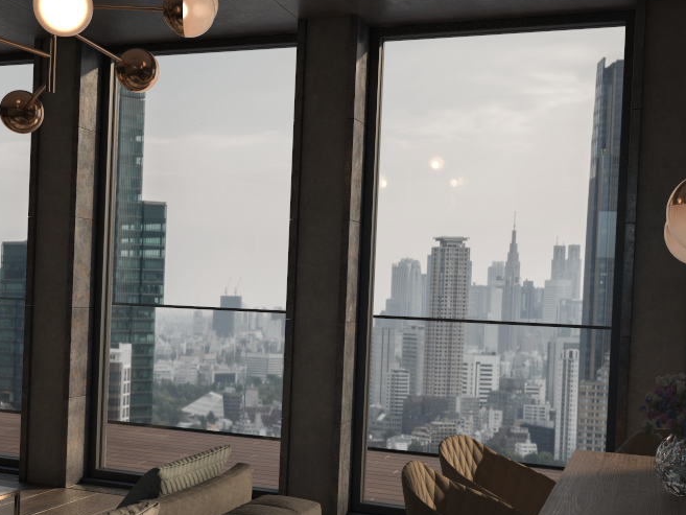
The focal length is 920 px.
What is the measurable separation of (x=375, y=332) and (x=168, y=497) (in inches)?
113

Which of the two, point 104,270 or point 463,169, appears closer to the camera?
point 463,169

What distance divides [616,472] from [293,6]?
3294mm

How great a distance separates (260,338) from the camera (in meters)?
5.91

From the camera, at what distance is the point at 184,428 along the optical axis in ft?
19.9

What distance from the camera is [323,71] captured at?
18.3ft

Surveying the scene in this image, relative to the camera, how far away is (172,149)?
20.3 feet

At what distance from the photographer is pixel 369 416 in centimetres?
566

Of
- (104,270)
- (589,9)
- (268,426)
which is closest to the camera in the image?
(589,9)

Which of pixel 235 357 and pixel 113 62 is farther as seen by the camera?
pixel 113 62

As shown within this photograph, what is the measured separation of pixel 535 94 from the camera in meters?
5.45

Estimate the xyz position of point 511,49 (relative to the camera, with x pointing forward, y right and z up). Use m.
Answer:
(5.51, 0.97, 1.20)

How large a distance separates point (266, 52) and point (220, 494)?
3.55m

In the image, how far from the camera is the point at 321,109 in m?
5.58

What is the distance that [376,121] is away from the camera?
571 centimetres

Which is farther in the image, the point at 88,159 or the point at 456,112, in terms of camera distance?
the point at 88,159

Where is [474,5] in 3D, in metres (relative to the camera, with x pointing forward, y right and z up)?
(5.29, 0.73, 1.40)

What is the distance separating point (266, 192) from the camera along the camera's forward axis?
595cm

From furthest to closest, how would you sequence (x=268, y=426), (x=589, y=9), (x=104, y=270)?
(x=104, y=270)
(x=268, y=426)
(x=589, y=9)

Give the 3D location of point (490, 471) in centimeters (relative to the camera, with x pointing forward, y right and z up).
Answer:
(364, 58, -85)

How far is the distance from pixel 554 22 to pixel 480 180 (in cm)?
97

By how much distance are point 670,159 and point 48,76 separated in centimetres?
320

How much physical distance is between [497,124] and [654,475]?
2728 mm
